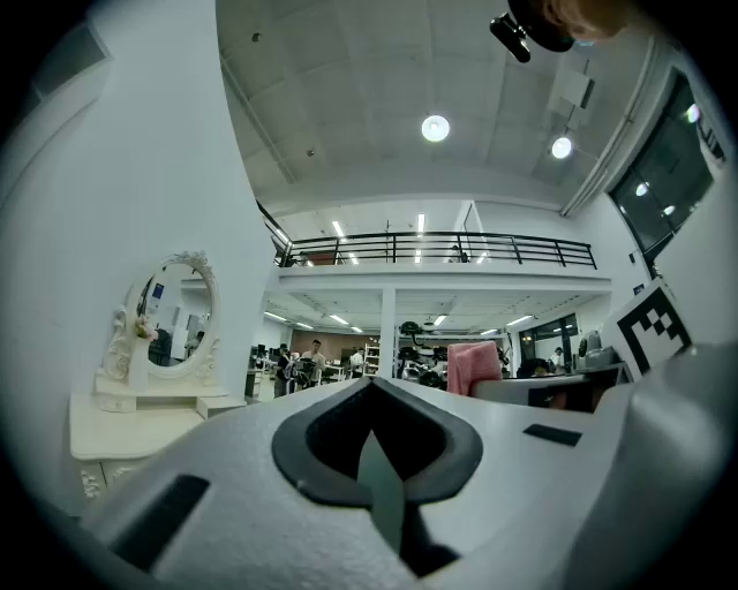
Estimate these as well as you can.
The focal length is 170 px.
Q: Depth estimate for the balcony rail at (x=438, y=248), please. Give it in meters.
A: 3.24
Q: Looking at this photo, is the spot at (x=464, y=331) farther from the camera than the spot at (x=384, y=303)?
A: Yes.
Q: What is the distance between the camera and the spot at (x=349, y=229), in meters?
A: 5.07
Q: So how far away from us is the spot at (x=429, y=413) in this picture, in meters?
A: 0.07
